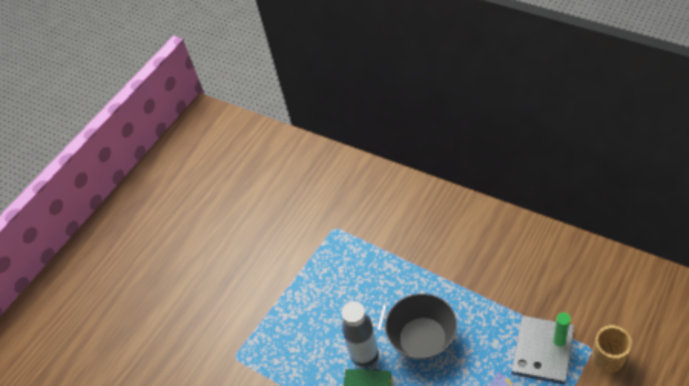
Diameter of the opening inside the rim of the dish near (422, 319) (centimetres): 10
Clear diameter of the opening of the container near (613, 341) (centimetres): 4
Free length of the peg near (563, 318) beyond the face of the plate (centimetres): 7
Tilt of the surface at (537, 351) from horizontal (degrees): 0
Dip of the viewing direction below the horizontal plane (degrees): 51
